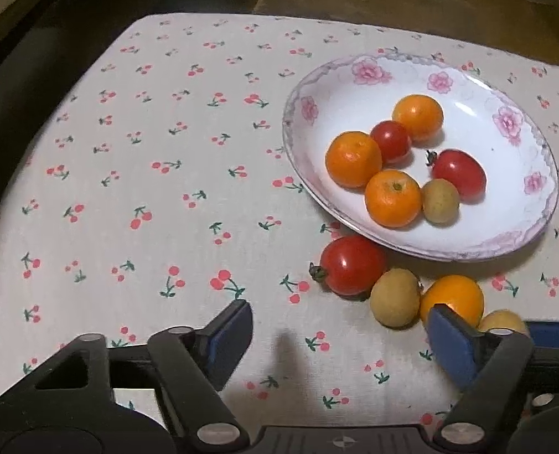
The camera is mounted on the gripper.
The image puts the table near (134,153) at a depth of 10.7 in.
From the viewpoint of this photo, pixel (310,200) is 10.0 in away.
The real-world distance between the table near (134,153) and pixel (348,388) is approximately 8.0 in.
